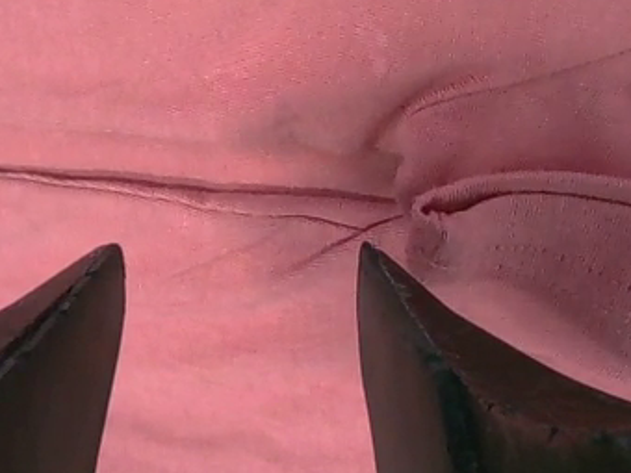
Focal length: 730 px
What is the true 3D distance from pixel (192, 286) to pixel (446, 314)? Roughly is fine. -> 0.11 m
Where along the depth axis is pixel (446, 314), counting from the camera? Roughly is fine. -> 0.11 m
Give the depth of pixel (210, 177) relative to the camera. Roughly is fine. -> 0.19 m
Can you see whether pixel (464, 82) or pixel (90, 38) is farther from the camera? -> pixel (90, 38)
